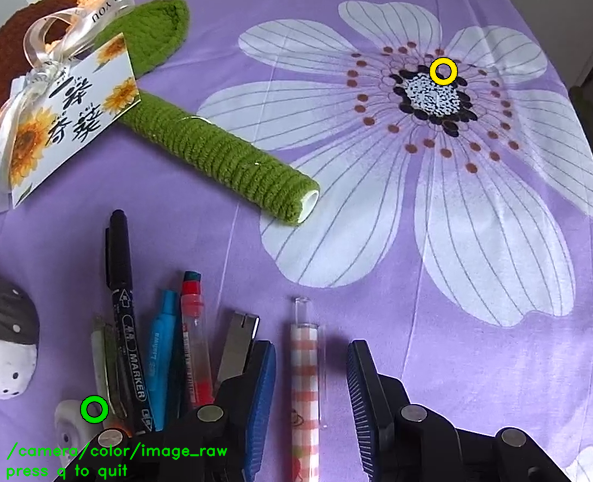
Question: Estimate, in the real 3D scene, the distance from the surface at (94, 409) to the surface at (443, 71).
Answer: 26.2 centimetres

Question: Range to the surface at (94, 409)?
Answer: It's about 12.0 centimetres away.

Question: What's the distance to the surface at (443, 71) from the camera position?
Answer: The depth is 17.2 centimetres.

